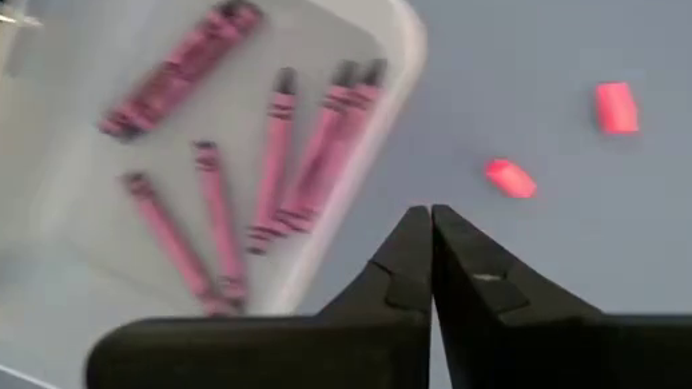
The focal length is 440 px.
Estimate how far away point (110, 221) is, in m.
0.217
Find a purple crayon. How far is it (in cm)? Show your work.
Location: (263, 227)
Endpoints: (262, 252), (284, 68)
Size in pixels = √((284 - 262)² + (252 - 68)²) = 185 px
Actual size ≈ 9.1 cm
Distance from the camera = focal length · actual size / size in pixels = 440 · 9.1 / 185 = 21.6 cm
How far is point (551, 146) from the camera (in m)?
0.216
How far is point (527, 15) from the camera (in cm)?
20.8
